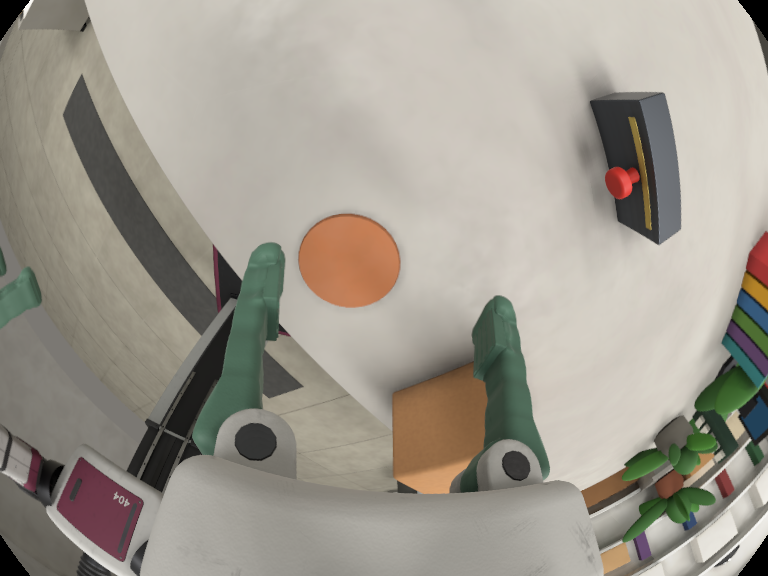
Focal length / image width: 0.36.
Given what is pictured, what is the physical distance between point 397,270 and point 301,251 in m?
0.09

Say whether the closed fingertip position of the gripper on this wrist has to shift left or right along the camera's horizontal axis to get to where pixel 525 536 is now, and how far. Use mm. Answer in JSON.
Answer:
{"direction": "right", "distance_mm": 24}

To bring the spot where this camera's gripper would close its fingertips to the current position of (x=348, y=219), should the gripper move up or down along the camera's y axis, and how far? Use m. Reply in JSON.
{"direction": "up", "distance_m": 0.063}

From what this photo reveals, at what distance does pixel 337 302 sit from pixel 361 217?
0.306 ft

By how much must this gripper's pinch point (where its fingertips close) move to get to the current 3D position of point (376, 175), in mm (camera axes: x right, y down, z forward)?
(-8, -98, 85)

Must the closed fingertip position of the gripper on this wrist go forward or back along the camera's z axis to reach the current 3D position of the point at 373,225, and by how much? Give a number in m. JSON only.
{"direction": "forward", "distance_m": 0.103}

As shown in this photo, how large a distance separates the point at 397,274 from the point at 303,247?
9.3 centimetres

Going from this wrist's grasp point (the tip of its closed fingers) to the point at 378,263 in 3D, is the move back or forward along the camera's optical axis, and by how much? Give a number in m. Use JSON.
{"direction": "forward", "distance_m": 0.121}

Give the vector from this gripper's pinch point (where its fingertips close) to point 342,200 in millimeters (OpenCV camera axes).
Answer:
(-38, -80, 96)

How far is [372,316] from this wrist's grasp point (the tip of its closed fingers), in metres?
0.16

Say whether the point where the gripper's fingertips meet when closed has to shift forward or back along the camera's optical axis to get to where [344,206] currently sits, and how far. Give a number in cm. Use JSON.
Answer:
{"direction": "forward", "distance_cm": 9.9}

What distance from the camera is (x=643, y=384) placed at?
15.84 inches

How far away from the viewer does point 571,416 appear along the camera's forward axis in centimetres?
43.0

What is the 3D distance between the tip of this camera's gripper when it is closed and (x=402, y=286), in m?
0.14

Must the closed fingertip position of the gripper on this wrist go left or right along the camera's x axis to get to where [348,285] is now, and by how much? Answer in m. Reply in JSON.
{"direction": "left", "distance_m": 0.036}

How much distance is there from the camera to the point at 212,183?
0.718 feet

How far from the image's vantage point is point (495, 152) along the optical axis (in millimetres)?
206

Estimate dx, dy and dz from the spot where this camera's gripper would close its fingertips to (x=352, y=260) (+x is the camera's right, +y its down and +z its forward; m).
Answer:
(-0.031, -0.028, 0.120)

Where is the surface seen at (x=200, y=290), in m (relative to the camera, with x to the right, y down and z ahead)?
(-1.005, 0.014, 1.275)

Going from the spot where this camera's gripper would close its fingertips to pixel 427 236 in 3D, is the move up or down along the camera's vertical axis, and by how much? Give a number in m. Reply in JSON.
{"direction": "up", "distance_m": 0.050}
